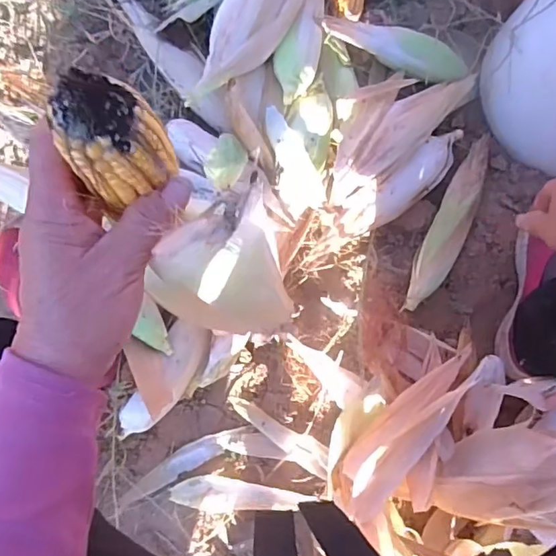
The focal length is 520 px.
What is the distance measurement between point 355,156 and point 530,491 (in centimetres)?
42.4

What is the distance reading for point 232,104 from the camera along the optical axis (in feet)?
2.17

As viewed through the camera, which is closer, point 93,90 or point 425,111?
point 93,90

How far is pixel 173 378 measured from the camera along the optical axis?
703 millimetres

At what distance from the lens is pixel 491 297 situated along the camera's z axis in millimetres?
705

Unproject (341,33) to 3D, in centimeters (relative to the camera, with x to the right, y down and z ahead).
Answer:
(8.4, -32.3, 67.8)

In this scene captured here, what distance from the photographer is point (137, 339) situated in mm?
707

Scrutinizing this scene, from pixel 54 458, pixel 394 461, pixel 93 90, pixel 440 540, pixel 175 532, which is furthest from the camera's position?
pixel 175 532

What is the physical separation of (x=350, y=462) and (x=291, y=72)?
19.33 inches

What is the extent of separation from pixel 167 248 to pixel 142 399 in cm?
48.2

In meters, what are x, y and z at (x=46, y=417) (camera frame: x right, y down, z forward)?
(-0.110, 0.067, 0.251)

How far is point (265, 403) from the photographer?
755mm

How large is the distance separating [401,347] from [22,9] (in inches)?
26.20

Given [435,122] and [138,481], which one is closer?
[435,122]

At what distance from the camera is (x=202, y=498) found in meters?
0.76

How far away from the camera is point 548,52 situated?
1.837 feet

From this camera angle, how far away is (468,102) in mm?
738

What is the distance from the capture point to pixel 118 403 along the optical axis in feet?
2.28

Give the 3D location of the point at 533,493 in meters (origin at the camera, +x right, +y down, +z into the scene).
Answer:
(0.255, 0.215, 0.513)

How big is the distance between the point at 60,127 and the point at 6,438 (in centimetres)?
14.9

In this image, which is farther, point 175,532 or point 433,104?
point 175,532

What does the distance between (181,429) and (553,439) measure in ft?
1.65

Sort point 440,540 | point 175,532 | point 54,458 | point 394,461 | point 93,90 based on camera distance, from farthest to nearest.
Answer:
point 175,532 > point 440,540 > point 394,461 > point 54,458 > point 93,90
